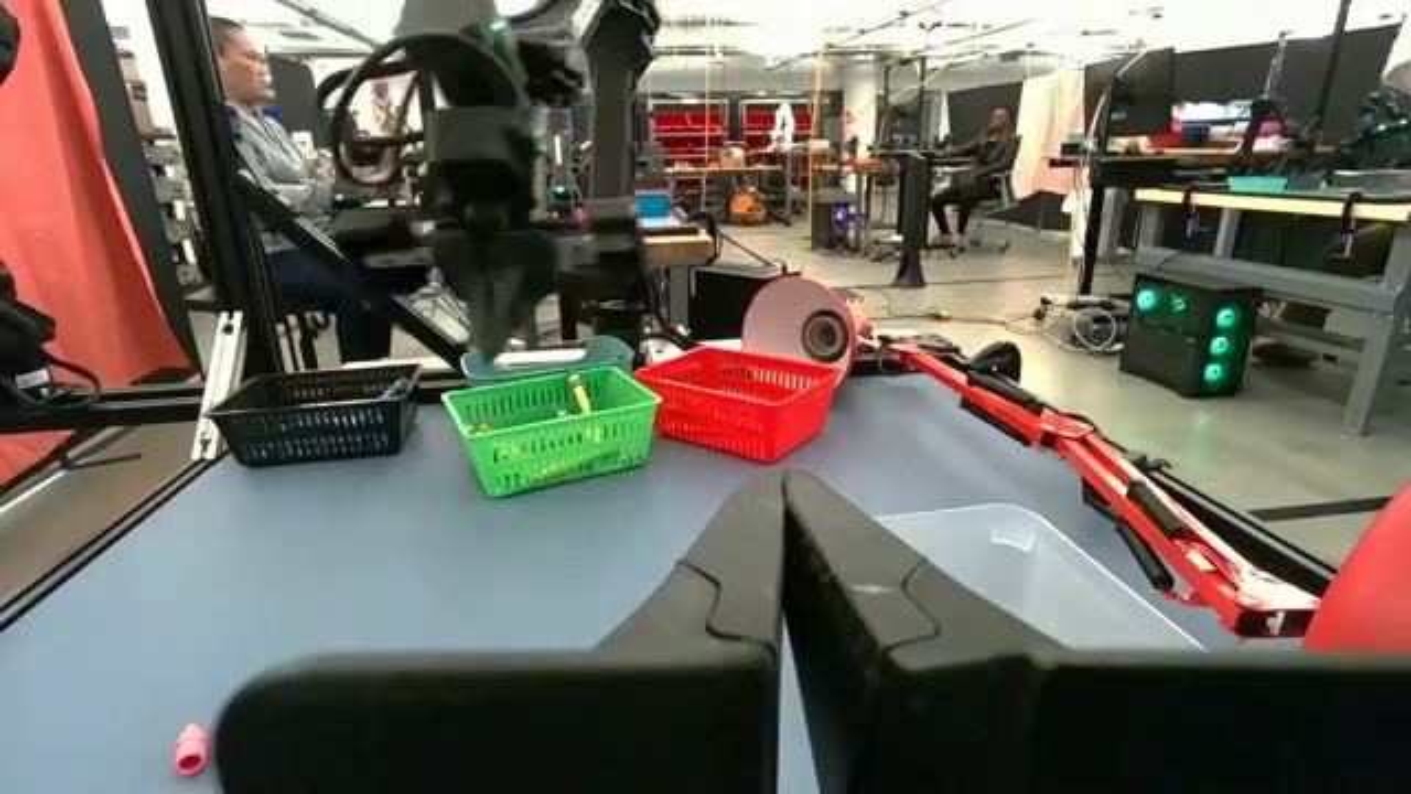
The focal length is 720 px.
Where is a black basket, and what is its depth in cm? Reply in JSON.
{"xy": [300, 417], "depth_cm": 58.0}
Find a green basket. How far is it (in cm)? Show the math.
Position in the image: (541, 451)
Opposite edges: (465, 446), (656, 411)
Size in pixels = sqrt((656 - 465)**2 + (446 - 411)**2) = 194 px
Real size ~ 14.1 cm
Distance = focal length * real size / size in pixels = 720 * 14.1 / 194 = 52.3 cm
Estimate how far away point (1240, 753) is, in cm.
3.6
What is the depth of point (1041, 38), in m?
4.441
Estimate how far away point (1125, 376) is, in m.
3.076
